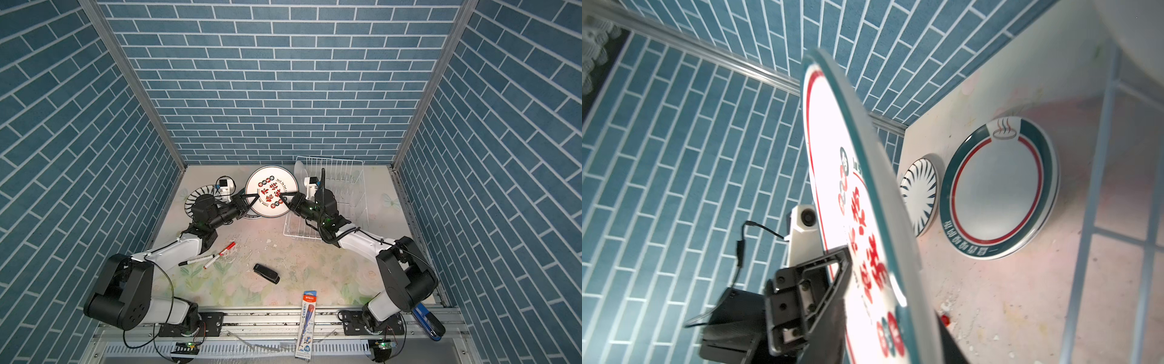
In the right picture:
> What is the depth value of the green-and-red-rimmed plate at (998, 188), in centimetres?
31 cm
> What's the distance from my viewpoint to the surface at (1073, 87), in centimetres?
25 cm
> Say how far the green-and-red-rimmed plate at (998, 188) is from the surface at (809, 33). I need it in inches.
21 in
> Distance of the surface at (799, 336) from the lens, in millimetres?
184 mm
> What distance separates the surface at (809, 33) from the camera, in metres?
0.49 m
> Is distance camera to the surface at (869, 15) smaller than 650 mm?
yes
